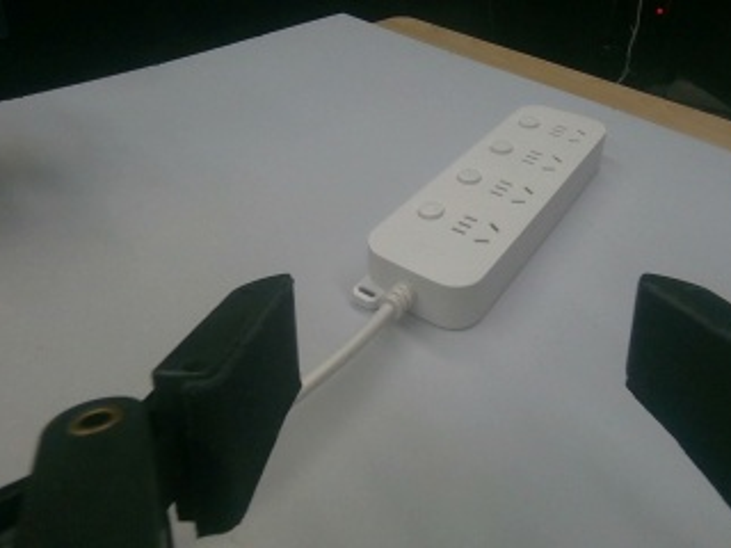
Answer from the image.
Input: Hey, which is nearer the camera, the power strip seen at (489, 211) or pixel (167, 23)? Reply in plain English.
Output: Pretty sure it's the power strip seen at (489, 211).
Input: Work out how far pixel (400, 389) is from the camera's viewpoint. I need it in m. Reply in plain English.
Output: About 0.229 m from the camera.
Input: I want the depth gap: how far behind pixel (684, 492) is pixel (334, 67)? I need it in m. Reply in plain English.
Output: Something like 0.337 m.
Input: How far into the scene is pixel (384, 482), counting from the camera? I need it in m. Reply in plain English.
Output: I'd say 0.198 m.
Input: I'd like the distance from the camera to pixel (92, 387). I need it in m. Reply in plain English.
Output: Roughly 0.243 m from the viewpoint.
